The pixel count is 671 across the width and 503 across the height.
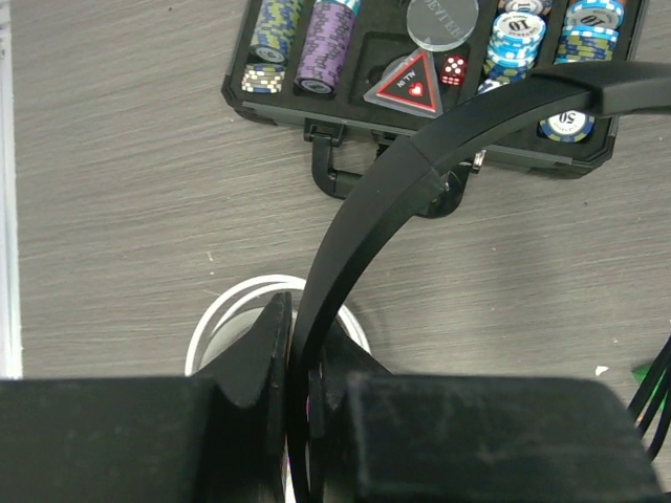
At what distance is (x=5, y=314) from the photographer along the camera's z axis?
521 mm

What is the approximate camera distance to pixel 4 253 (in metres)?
0.524

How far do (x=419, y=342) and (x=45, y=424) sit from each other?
16.00 inches

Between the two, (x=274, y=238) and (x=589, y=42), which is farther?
(x=274, y=238)

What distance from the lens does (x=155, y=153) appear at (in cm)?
48.3

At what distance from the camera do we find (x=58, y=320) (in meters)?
0.485

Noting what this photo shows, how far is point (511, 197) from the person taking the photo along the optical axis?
41.6 centimetres

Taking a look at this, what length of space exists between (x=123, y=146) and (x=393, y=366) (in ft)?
1.225

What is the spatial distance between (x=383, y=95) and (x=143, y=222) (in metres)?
0.282

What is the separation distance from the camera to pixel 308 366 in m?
0.089

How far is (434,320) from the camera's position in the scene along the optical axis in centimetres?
41.8

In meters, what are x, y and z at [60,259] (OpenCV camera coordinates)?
(-0.313, 0.009, 0.492)

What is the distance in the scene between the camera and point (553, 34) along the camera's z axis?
37.1 cm

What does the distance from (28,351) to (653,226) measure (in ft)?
2.086

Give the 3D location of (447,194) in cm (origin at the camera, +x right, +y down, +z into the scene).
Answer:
(9.6, -4.9, 39.9)

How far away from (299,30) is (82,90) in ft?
0.924

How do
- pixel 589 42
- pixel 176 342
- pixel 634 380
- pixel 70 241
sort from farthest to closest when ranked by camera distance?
1. pixel 70 241
2. pixel 176 342
3. pixel 634 380
4. pixel 589 42

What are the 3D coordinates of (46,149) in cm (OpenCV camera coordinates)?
(-34.1, -12.1, 50.9)

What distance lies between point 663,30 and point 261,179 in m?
0.379

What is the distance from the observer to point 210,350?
42.8 centimetres

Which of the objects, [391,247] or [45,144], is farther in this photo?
[45,144]

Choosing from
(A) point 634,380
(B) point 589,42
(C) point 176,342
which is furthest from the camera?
(C) point 176,342

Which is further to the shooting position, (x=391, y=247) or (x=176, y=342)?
(x=176, y=342)
